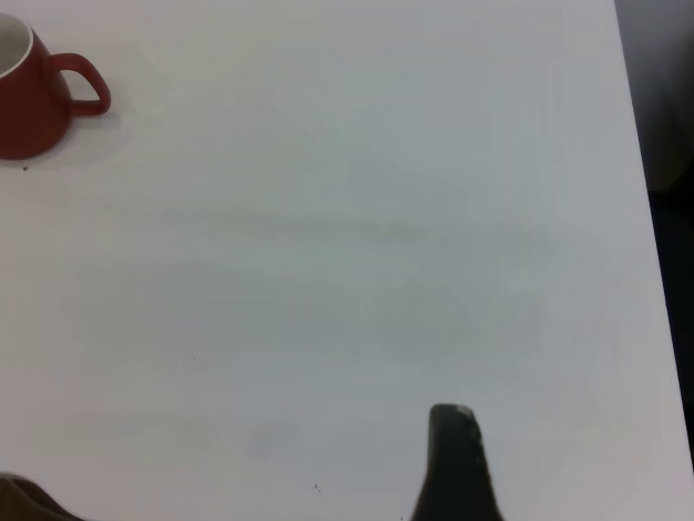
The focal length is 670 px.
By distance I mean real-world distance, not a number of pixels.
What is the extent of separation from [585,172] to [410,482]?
0.986 ft

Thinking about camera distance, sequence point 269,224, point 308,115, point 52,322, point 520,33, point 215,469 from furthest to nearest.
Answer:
point 520,33
point 308,115
point 269,224
point 52,322
point 215,469

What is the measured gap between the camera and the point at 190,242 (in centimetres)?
53.4

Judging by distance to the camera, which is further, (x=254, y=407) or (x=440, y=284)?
(x=440, y=284)

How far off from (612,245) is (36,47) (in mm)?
470

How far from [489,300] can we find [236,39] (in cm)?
34.2

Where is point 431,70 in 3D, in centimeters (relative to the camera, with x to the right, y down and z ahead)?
(7.8, -17.5, 62.5)

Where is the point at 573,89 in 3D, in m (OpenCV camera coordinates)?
(0.205, -0.155, 0.618)

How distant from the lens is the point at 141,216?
54.4 centimetres

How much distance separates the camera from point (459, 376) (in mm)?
487

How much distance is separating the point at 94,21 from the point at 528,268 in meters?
0.46

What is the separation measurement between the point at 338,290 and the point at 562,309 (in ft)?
0.56

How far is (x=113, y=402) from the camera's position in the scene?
473 mm

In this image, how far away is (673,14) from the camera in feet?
2.65

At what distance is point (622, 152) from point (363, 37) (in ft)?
0.84

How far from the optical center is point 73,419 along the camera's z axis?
0.47 m

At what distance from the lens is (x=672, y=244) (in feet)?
2.38

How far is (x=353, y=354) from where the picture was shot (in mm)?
493

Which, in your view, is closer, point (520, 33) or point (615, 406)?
point (615, 406)

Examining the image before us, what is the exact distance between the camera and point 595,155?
58.3 centimetres

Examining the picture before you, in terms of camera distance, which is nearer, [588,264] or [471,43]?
[588,264]

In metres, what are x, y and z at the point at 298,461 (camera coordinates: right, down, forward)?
(-0.033, 0.136, 0.456)

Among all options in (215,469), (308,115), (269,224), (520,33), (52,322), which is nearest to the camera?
(215,469)
